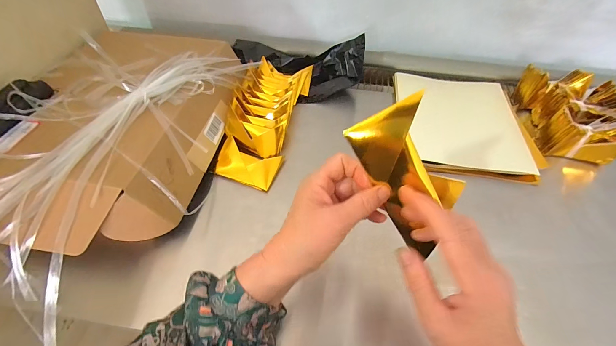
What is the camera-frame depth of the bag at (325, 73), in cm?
58.4
